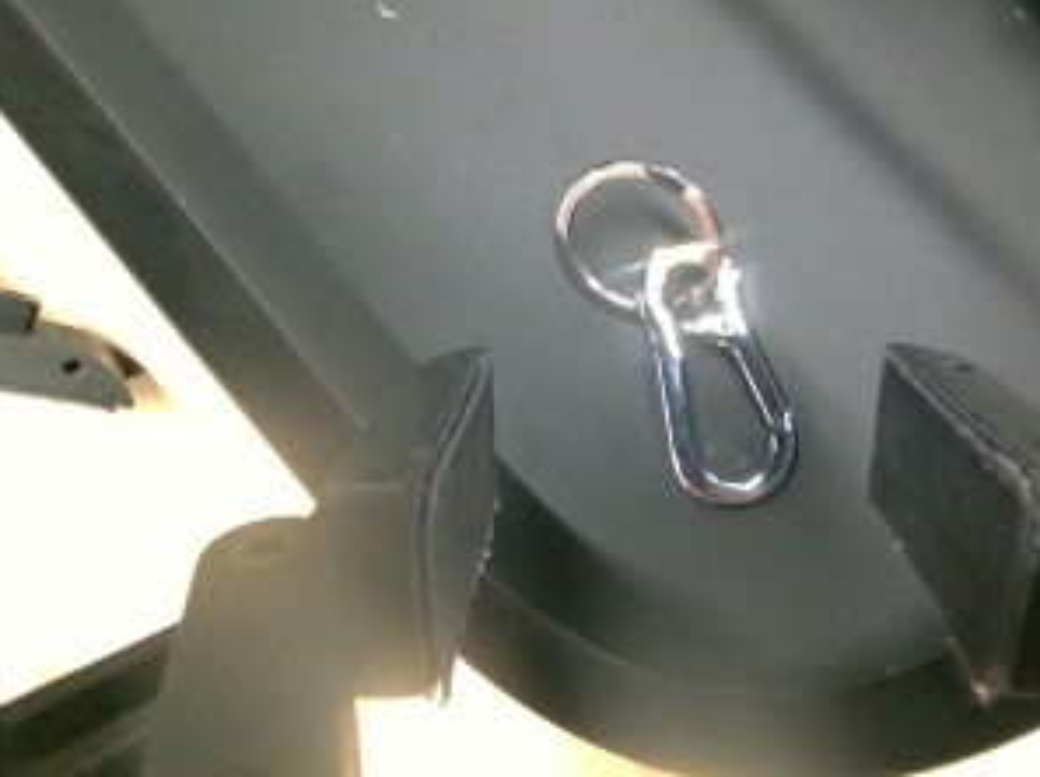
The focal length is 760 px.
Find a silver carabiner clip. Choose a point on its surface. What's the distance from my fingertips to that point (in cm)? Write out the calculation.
Where the fingertips would meet: pixel (678, 400), depth ≈ 11.2 cm
Silver carabiner clip: pixel (705, 320), depth ≈ 14.3 cm
Forward = object depth - fingertip depth = 14.3 - 11.2 = 3.1 cm
Right of the fingertips ≈ 0.7 cm
Down from the fingertips ≈ -1.3 cm
Distance = √(forward² + right² + down²) = √(3.1² + 0.7² + (-1.3)²) = 3.4 cm
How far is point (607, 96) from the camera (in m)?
0.14
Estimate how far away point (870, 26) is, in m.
0.14
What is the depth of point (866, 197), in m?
0.14
